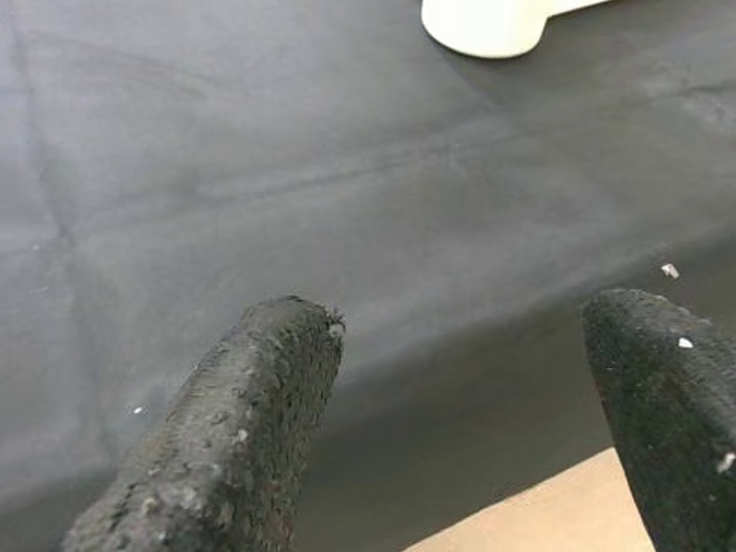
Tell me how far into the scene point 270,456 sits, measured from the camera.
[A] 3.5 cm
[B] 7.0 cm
B
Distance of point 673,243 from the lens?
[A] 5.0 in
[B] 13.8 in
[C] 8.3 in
C
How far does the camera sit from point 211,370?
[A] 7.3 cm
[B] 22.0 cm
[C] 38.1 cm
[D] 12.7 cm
A
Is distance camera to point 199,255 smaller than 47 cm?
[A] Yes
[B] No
A
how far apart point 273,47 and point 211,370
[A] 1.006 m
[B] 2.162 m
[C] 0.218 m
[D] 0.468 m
C
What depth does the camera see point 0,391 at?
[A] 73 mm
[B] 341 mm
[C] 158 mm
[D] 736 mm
C
